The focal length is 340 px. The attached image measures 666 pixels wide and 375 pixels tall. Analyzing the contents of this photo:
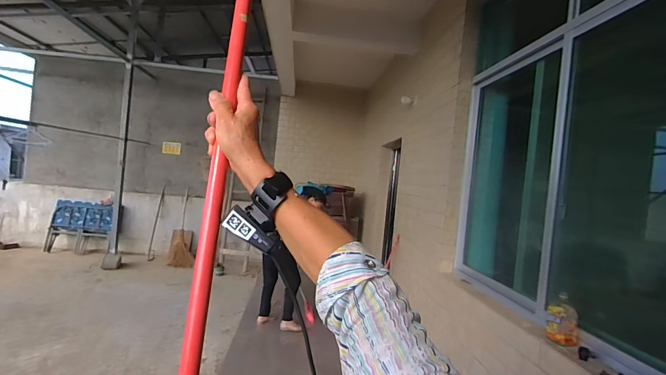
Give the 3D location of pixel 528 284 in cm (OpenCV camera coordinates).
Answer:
(88.5, 44.2, 156.5)

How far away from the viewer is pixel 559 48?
1383 mm

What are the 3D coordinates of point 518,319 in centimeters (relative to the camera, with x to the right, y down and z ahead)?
(82.1, 58.3, 152.6)

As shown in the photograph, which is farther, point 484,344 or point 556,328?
point 484,344

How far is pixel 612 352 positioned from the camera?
1226 mm

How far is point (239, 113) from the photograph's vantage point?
16.30 inches

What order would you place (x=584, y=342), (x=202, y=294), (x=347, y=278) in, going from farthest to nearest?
1. (x=584, y=342)
2. (x=202, y=294)
3. (x=347, y=278)

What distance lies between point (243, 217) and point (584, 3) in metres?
1.559

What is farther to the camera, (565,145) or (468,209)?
(468,209)

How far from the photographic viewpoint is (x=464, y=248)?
218.3 centimetres

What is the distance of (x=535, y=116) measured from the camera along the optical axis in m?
1.569

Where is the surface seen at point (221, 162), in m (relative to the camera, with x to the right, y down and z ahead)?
(-0.140, -0.031, 0.420)

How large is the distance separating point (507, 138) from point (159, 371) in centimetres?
259.7

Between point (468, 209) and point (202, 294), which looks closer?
point (202, 294)

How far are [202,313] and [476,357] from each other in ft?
5.615

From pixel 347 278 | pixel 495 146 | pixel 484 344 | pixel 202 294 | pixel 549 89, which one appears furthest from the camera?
pixel 495 146

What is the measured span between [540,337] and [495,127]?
115.9 centimetres

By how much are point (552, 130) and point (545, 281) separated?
0.621 meters

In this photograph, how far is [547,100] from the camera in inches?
57.37

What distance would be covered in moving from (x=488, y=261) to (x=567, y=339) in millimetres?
836

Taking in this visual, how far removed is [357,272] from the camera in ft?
1.130

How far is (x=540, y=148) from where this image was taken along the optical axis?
58.94 inches

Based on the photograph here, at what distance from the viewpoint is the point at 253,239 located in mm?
400
